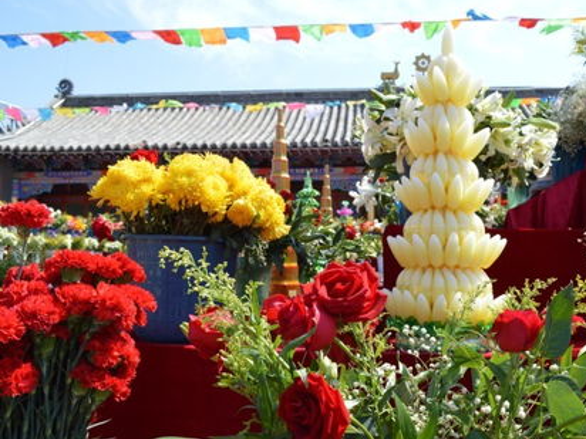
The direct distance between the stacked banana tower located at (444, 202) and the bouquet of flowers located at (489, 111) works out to forty-two centimetres.
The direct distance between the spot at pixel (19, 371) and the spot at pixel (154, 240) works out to fifty centimetres.
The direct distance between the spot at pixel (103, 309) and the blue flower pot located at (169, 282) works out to thirty-nine centimetres.
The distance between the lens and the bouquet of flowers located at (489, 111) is two hundred seventy centimetres.
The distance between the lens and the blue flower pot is two hundred twenty-eight centimetres.
